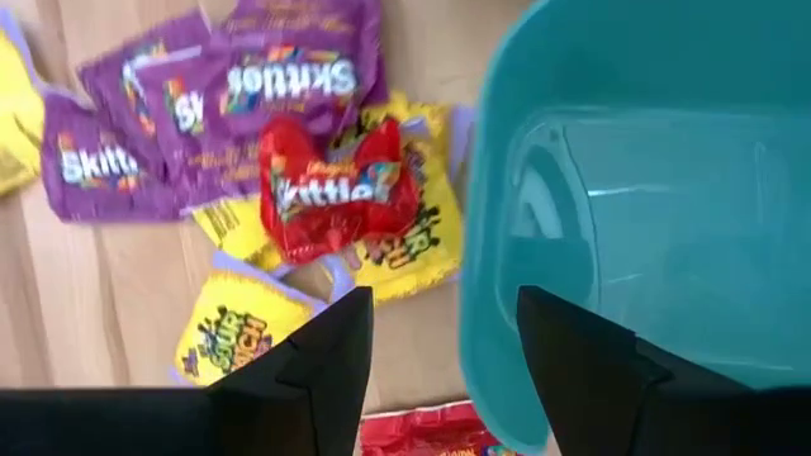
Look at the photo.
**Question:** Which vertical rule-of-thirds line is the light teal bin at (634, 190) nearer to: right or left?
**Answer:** right

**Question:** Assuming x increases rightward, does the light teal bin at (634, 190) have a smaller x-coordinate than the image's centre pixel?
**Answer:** no

